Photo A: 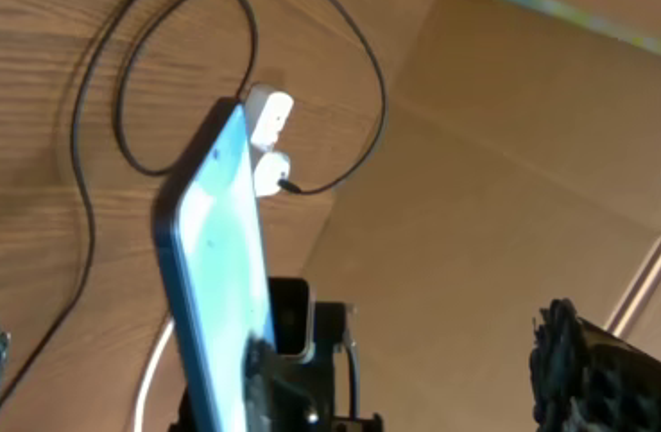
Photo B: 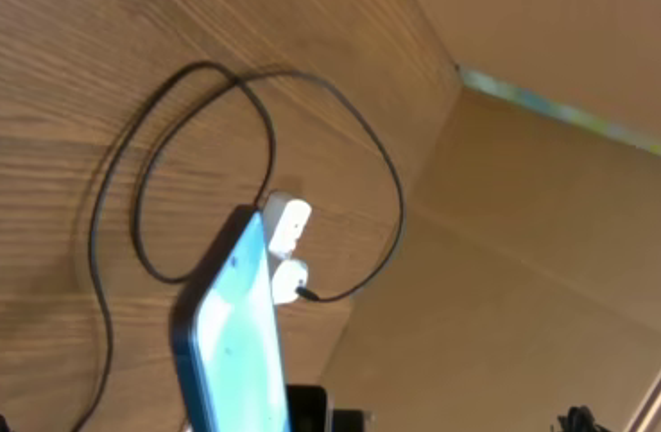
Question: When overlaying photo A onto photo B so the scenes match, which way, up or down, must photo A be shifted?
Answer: down

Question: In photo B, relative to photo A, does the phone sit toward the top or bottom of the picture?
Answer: bottom

